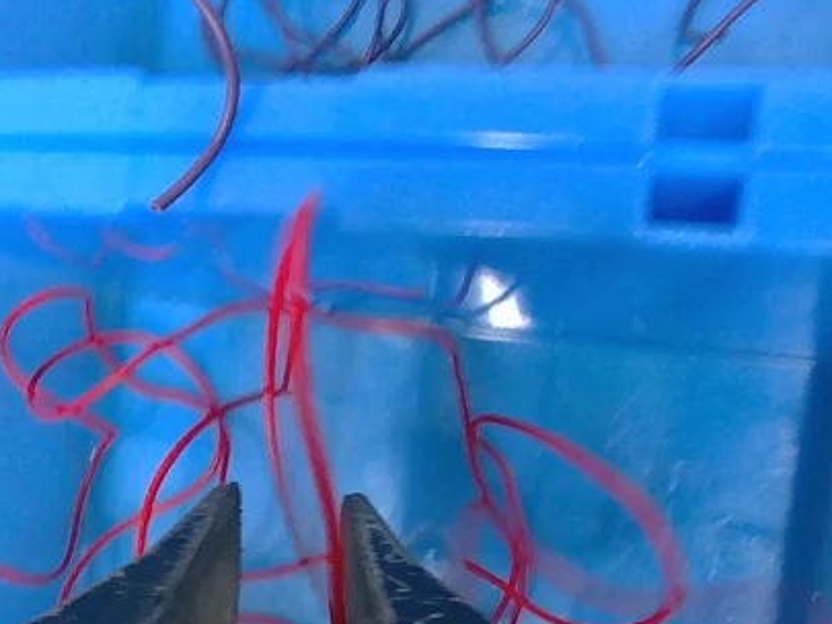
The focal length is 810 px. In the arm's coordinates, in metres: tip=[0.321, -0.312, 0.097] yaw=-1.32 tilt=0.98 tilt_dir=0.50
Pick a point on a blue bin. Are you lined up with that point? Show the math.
Blue bin: at (769, 366)
Going straight down, the gripper lands at: (399, 492)
Gap right in the picture: about 0.092 m
Gap up in the picture: about 0.033 m
Picture right, in the arm's axes = (cos(yaw), sin(yaw)) = (cos(-1.32), sin(-1.32)) = (0.248, -0.969)
Picture up, in the arm's axes = (-sin(yaw), cos(yaw)) = (0.969, 0.248)
Move = gap right * picture right + gap up * picture up = 0.092 * (0.248, -0.969) + 0.033 * (0.969, 0.248) = (0.055, -0.081) m
New position = tip + move = (0.321, -0.312) + (0.055, -0.081) = (0.376, -0.393) m
Distance to move = sqrt(0.055^2 + (-0.081)^2) = 0.098 m
Lined up (within 0.02 m)? 0.098 >= 0.02, so no
